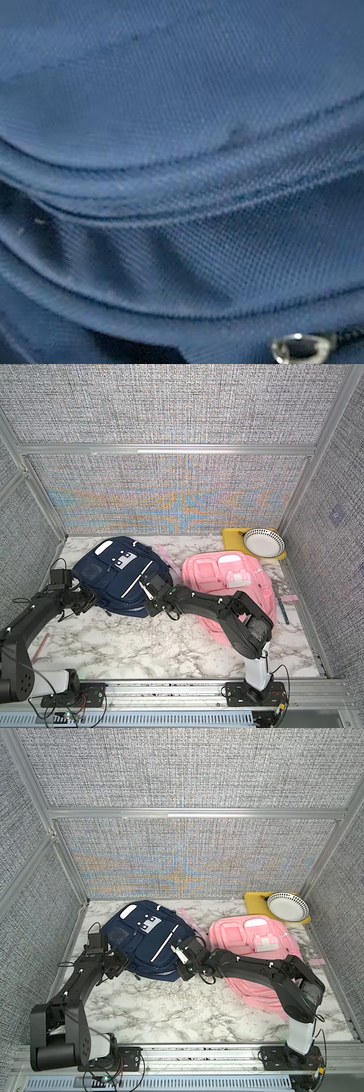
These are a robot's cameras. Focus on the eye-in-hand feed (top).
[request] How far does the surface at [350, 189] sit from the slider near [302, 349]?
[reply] roughly 3.1 centimeters
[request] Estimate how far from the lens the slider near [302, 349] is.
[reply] roughly 9.4 centimeters
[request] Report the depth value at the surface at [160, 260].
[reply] roughly 9.8 centimeters
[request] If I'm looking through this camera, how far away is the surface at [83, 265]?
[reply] roughly 10.5 centimeters
